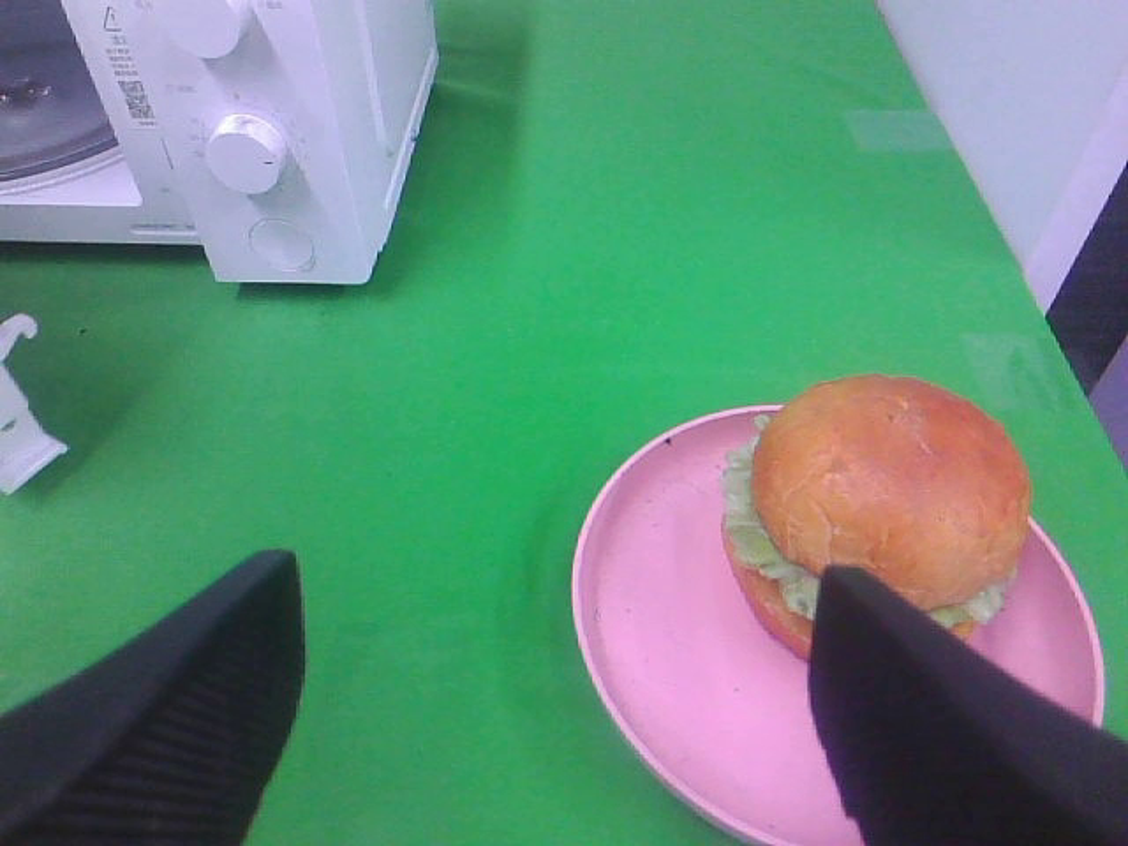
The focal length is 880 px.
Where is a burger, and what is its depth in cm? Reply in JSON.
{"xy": [876, 499], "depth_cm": 28.7}
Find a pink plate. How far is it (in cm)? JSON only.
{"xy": [670, 653], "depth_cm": 36.5}
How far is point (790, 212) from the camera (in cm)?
57.8
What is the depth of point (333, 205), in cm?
47.7
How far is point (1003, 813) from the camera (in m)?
0.078
